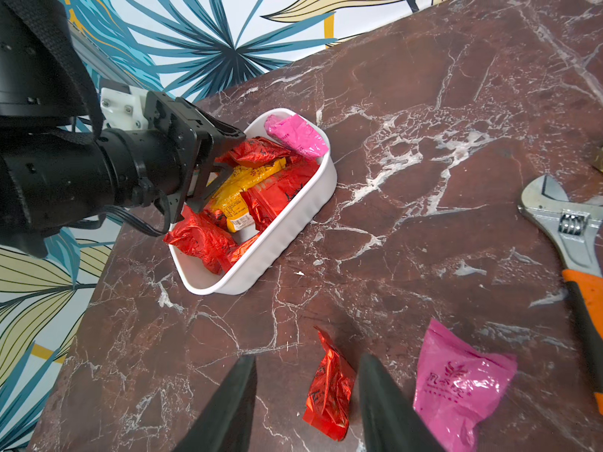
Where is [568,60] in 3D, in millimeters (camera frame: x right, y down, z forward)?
(291, -168, 271)

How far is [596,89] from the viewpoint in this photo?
24.8cm

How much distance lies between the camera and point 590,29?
0.273m

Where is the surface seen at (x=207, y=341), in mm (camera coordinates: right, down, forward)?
(-127, 147, 349)

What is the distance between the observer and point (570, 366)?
0.188 m

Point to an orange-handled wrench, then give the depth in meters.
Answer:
(576, 250), 0.203 meters

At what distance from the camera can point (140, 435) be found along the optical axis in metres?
0.341

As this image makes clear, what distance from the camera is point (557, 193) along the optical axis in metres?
0.222

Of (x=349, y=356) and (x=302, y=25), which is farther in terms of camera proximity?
(x=302, y=25)

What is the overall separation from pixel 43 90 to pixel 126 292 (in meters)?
0.420

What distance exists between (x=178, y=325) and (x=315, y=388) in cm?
24.2

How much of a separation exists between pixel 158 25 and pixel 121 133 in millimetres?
485

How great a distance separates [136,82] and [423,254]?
77.3 cm

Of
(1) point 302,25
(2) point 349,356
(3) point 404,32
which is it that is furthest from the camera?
(1) point 302,25

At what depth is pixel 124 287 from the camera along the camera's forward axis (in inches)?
18.95

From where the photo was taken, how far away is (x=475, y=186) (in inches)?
10.50

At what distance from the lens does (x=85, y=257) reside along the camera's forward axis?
571mm

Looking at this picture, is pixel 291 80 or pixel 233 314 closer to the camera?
pixel 233 314
